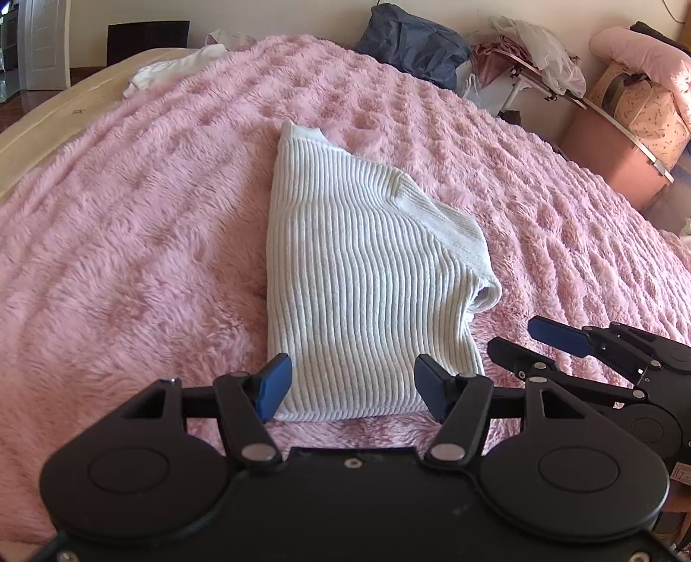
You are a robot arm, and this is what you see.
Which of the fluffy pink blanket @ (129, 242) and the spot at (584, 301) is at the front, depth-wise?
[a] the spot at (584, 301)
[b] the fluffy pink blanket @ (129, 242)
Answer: b
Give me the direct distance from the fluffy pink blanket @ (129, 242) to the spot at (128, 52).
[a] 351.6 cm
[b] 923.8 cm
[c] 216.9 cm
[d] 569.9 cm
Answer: c
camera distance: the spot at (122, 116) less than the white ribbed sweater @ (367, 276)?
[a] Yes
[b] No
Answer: b
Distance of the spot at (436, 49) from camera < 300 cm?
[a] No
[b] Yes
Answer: b
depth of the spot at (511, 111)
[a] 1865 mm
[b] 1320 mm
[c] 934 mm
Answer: b
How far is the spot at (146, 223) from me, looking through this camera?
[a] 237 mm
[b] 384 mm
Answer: a
